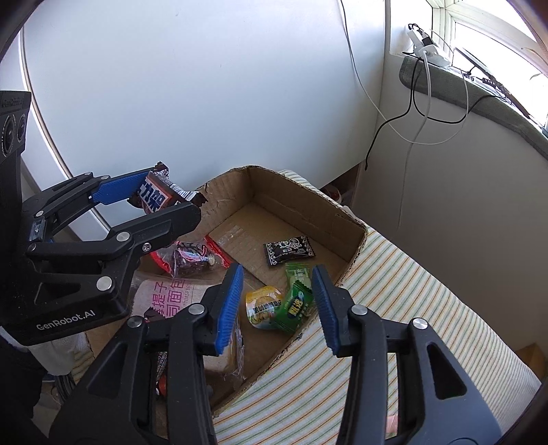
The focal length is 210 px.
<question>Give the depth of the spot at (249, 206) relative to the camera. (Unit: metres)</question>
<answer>0.278</answer>
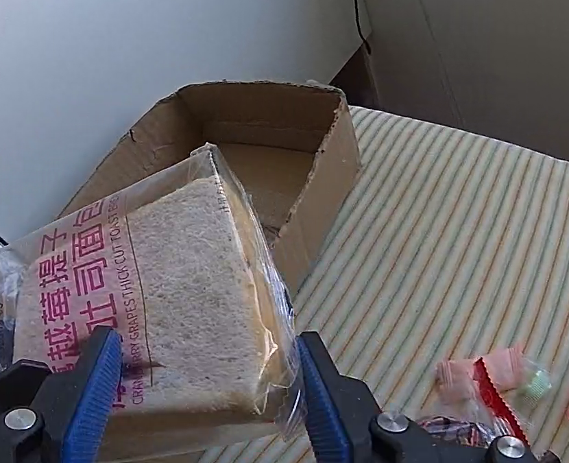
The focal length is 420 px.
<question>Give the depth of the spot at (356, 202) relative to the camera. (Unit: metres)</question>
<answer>0.291</answer>
